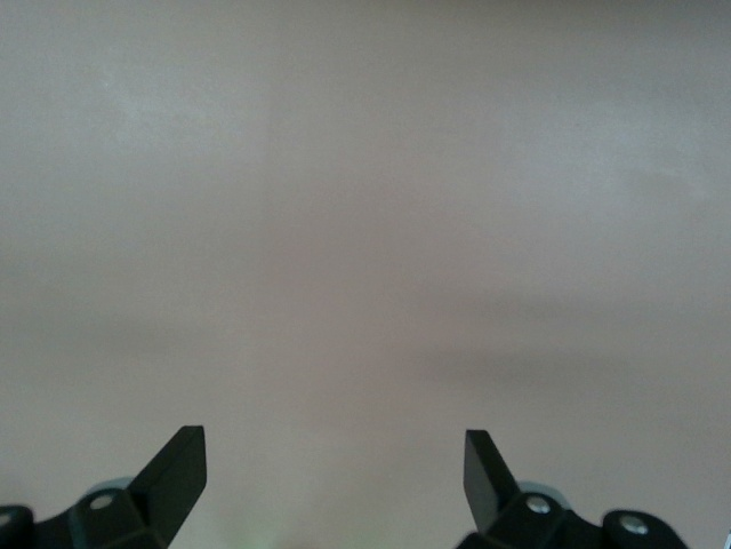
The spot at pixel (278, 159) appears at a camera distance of 55 centimetres.
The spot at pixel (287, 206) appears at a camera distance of 56 centimetres.
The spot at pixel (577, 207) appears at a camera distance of 57 centimetres.
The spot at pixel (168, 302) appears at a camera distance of 58 centimetres.
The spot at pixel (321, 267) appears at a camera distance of 58 centimetres.
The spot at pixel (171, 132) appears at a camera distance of 54 centimetres.
